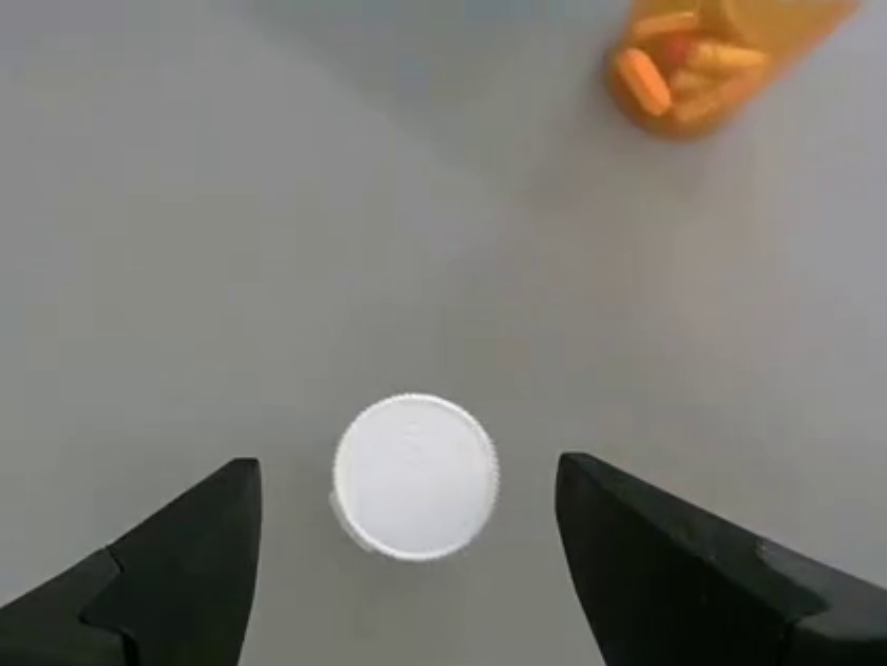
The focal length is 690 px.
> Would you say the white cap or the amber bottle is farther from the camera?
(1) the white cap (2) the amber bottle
(2)
